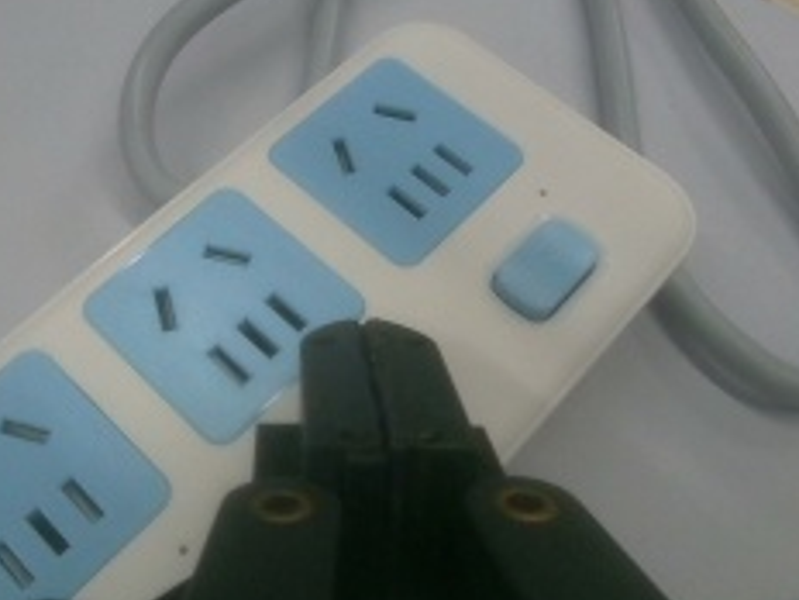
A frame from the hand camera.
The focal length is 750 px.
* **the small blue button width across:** 0.011 m
